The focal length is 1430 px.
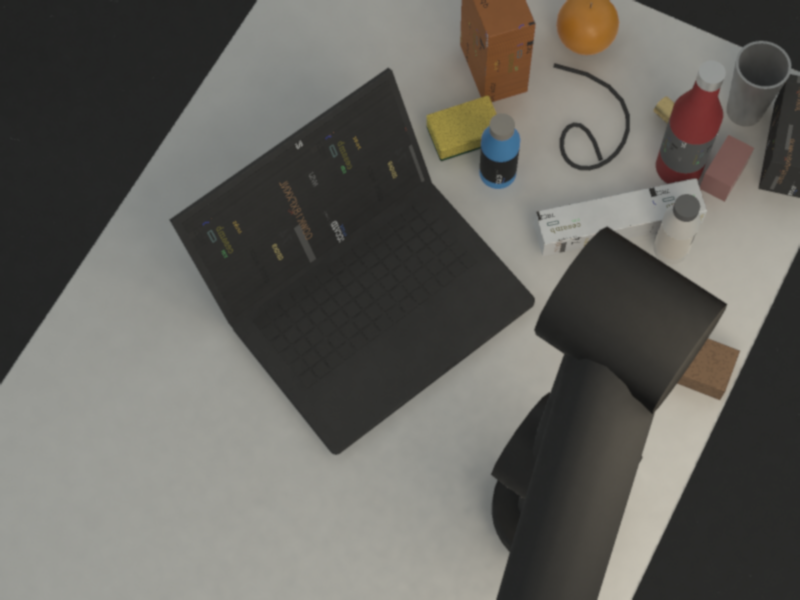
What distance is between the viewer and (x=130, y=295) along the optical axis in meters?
1.764

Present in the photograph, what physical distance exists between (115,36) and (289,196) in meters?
1.263

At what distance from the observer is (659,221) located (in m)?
1.748

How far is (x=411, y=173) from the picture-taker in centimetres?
176.9

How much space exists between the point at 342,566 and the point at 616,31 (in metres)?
0.764

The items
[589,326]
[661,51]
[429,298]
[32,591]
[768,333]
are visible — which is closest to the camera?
[589,326]

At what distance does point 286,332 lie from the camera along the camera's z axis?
68.00 inches

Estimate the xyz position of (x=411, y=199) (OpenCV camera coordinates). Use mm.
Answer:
(14, -126, 1791)

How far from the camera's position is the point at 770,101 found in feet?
5.810

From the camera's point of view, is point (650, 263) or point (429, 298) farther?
point (429, 298)

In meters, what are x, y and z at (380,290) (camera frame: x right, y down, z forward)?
(-0.024, -0.012, 1.745)

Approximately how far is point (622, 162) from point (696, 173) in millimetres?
97

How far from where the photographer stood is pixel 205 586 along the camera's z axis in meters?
1.628

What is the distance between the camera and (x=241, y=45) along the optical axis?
1.893 metres

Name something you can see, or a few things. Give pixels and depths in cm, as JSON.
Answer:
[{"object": "bottle", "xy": [499, 152], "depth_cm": 172.1}, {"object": "sponge", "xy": [460, 127], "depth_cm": 180.6}]

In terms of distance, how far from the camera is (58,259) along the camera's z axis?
103.08 inches

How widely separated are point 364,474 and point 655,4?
1.470 m

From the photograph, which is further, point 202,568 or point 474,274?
point 474,274
